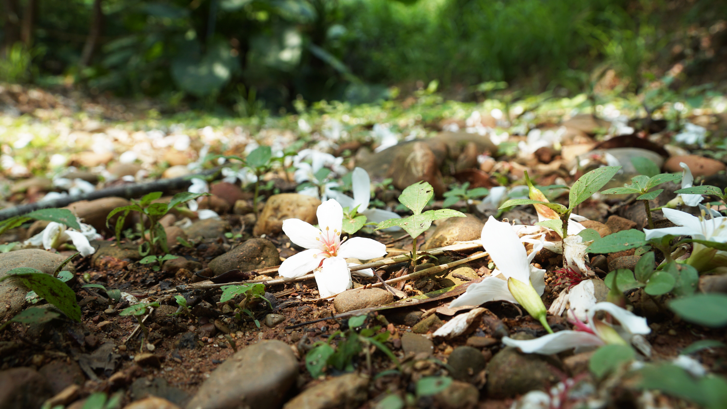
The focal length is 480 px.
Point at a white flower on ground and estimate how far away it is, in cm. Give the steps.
Pixel: (586, 333)
Edges: (505, 344), (645, 320)
Span in the image = √((645 − 505)² + (344 − 320)²) = 142 px
True span ≈ 4.9 cm
Distance from the camera = focal length × true span ÷ span in the image = 480 × 4.9 ÷ 142 = 16.6 cm
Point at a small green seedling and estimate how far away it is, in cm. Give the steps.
Pixel: (152, 218)
Edges: (116, 239), (208, 193)
Span in the image = √((208 − 116)² + (239 − 193)²) = 103 px
True span ≈ 5.7 cm
Distance from the camera = focal length × true span ÷ span in the image = 480 × 5.7 ÷ 103 = 26.6 cm
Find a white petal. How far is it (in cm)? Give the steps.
Pixel: (554, 342)
Edges: (503, 343), (600, 338)
Span in the image = √((600 − 503)² + (343 − 338)²) = 97 px
True span ≈ 3.3 cm
Distance from the camera = focal length × true span ÷ span in the image = 480 × 3.3 ÷ 97 = 16.3 cm
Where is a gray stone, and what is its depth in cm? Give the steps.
Pixel: (520, 373)
Edges: (488, 377), (563, 367)
Span in the image = √((563 − 488)² + (377 − 367)²) = 76 px
True span ≈ 2.6 cm
Distance from the camera = focal length × true span ÷ span in the image = 480 × 2.6 ÷ 76 = 16.4 cm
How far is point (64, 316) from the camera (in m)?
0.205
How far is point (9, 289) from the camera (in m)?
0.213
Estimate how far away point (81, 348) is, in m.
0.195
